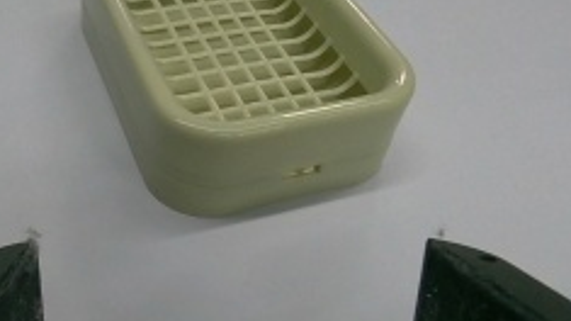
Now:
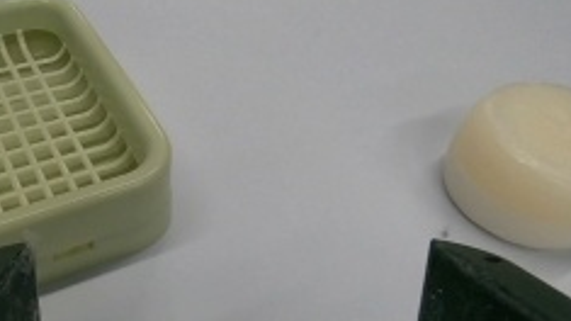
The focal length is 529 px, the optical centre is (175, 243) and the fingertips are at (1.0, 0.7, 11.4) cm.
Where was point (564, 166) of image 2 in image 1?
out of view
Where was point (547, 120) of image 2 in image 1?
out of view
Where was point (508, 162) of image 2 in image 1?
out of view
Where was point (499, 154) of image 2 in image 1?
out of view
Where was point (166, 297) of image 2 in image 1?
[388, 234]
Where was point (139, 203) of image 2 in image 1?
[373, 129]
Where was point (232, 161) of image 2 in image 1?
[439, 107]
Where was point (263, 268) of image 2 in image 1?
[488, 217]
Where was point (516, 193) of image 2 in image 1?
out of view
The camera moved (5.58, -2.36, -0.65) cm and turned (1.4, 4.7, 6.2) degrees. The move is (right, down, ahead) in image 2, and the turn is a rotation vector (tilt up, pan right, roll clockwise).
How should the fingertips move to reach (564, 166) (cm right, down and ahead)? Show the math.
In image 1: out of view, so can't triangulate
Depth ≈ 18.4 cm
Right of the camera ≈ 13.7 cm
Down from the camera ≈ -2.7 cm
From the fingertips = (right, down, depth) − fingertips = (13.7, -2.7, 18.4) − (1.0, 0.7, 11.4) = (12.7, -3.4, 7.0) cm
Between the fingers? no
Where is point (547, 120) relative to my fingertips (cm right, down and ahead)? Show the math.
In image 1: out of view, so can't triangulate
Depth ≈ 19.6 cm
Right of the camera ≈ 14.0 cm
Down from the camera ≈ -4.6 cm
From the fingertips = (right, down, depth) − fingertips = (14.0, -4.6, 19.6) − (1.0, 0.7, 11.4) = (13.0, -5.3, 8.2) cm
Between the fingers? no
